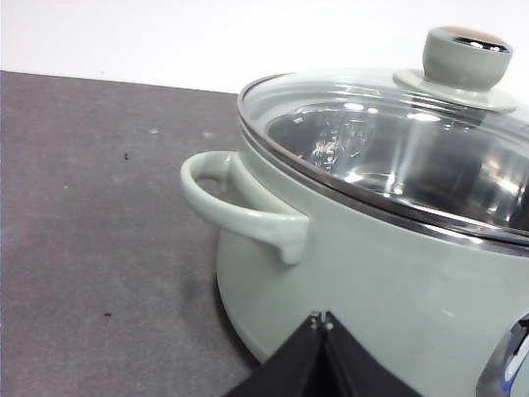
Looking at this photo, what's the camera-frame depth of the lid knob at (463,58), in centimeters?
23.0
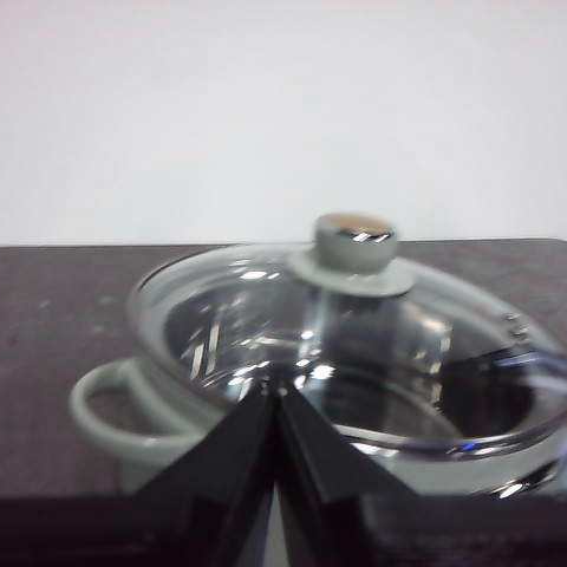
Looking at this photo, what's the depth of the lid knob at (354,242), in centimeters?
27.5
